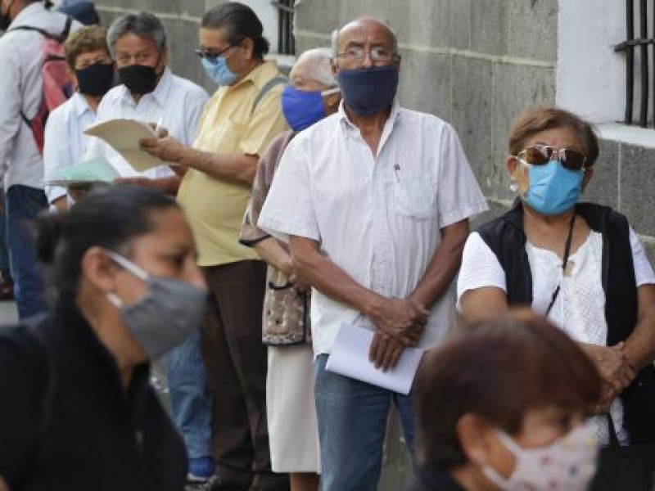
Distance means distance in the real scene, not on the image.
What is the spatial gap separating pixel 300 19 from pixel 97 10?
8.79 metres

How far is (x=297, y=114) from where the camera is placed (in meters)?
13.2

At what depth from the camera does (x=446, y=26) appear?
15586mm

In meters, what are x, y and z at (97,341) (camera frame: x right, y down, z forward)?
(-0.43, 0.18, 6.91)

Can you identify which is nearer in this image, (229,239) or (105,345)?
(105,345)

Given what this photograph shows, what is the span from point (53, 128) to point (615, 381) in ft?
22.8

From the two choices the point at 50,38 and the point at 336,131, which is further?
the point at 50,38

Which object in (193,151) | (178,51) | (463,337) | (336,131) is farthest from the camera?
(178,51)

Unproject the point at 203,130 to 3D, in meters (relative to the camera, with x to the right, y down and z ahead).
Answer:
(-0.50, -0.46, 14.82)

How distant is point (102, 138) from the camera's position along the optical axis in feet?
47.1

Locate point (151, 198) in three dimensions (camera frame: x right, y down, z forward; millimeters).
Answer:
(-338, -91, 7113)

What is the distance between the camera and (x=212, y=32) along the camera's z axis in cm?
1481

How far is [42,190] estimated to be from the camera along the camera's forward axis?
19.2 m

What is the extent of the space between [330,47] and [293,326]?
465 centimetres

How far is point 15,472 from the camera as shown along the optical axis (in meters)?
6.65

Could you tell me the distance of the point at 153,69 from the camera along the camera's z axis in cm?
1562

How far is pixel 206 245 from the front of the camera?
14.7 metres

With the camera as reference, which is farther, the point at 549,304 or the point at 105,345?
the point at 549,304

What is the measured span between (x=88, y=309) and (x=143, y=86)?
863cm

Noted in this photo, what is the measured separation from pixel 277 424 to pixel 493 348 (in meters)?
7.78

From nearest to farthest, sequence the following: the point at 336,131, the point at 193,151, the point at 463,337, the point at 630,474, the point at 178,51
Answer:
the point at 463,337 → the point at 630,474 → the point at 336,131 → the point at 193,151 → the point at 178,51

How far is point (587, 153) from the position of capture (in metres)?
10.7

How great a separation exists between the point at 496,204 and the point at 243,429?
153cm
